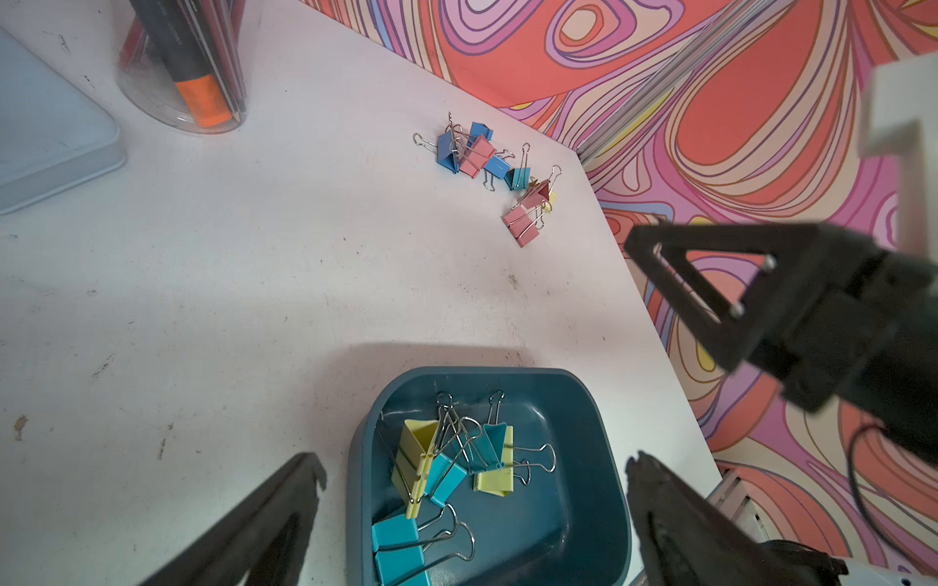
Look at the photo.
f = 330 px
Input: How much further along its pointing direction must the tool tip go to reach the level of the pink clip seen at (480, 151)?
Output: 435 millimeters
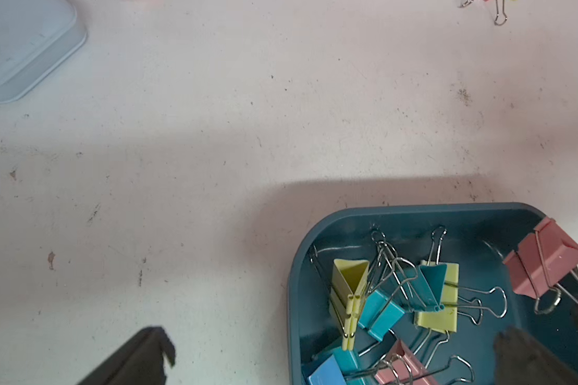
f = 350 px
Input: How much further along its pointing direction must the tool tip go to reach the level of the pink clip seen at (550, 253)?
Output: 139 millimeters
